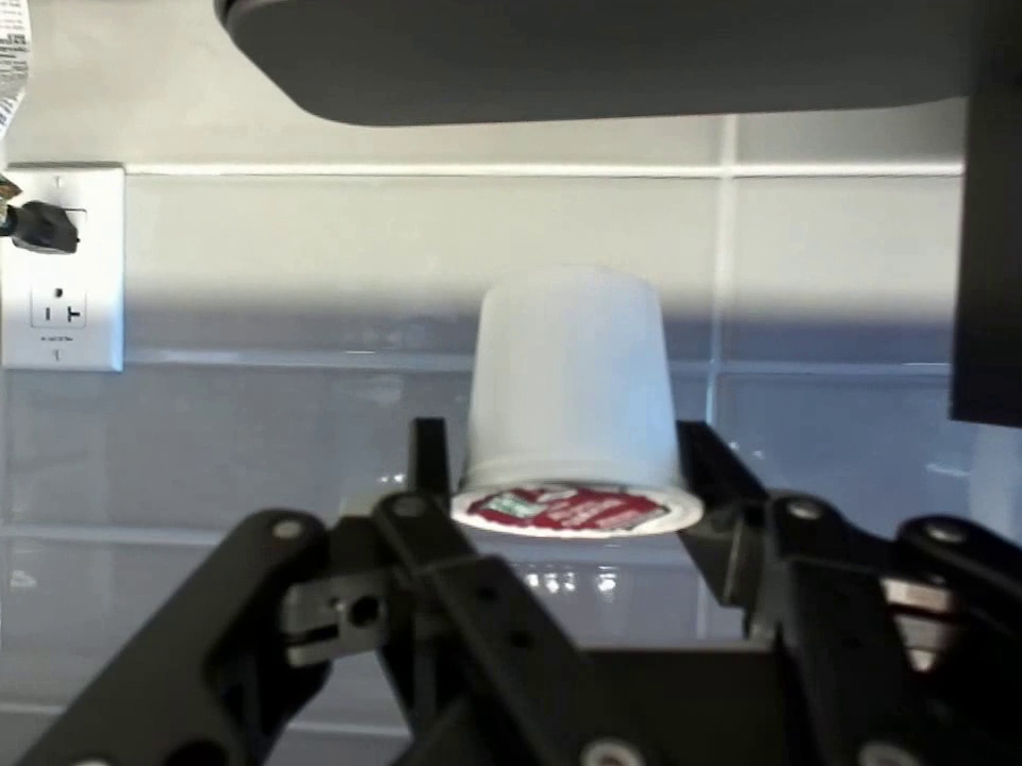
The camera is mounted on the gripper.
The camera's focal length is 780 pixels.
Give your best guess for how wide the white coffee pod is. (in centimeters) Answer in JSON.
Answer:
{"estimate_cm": 4.1}
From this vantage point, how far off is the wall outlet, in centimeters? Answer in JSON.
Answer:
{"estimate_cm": 44.1}
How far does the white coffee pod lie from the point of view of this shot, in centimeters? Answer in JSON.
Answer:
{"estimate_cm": 15.4}
